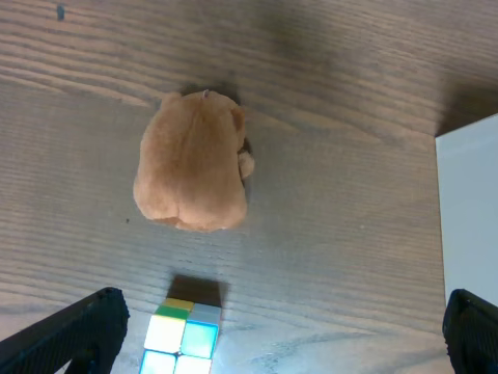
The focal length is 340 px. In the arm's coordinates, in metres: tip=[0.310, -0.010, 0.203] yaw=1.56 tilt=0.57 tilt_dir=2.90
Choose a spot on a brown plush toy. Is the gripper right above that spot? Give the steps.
Brown plush toy: pixel (189, 193)
Going straight down, the gripper lands at: (245, 248)
Offset right in the picture ≈ -0.041 m
Offset up in the picture ≈ 0.043 m
Picture right, in the arm's axes = (cos(yaw), sin(yaw)) = (cos(1.56), sin(1.56)) = (0.011, 1.000)
Picture up, in the arm's axes = (-sin(yaw), cos(yaw)) = (-1.000, 0.011)
Move = offset right × picture right + offset up × picture up = -0.041 × (0.011, 1.000) + 0.043 × (-1.000, 0.011) = (-0.043, -0.041) m
Target = tip + move = (0.310, -0.010) + (-0.043, -0.041) = (0.267, -0.051) m
Length of the move = √((-0.043)² + (-0.041)²) = 0.059 m
Lined up (within 0.02 m)? 0.059 ≥ 0.02, so no
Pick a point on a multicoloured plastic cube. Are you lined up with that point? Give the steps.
Multicoloured plastic cube: pixel (185, 323)
Going straight down, the gripper lands at: (245, 248)
Offset right in the picture ≈ -0.046 m
Offset up in the picture ≈ -0.054 m
Picture right, in the arm's axes = (cos(yaw), sin(yaw)) = (cos(1.56), sin(1.56)) = (0.011, 1.000)
Picture up, in the arm's axes = (-sin(yaw), cos(yaw)) = (-1.000, 0.011)
Move = offset right × picture right + offset up × picture up = -0.046 × (0.011, 1.000) + (-0.054) × (-1.000, 0.011) = (0.053, -0.047) m
Target = tip + move = (0.310, -0.010) + (0.053, -0.047) = (0.363, -0.057) m
Length of the move = √(0.053² + (-0.047)²) = 0.071 m
Lined up (within 0.02 m)? 0.071 ≥ 0.02, so no
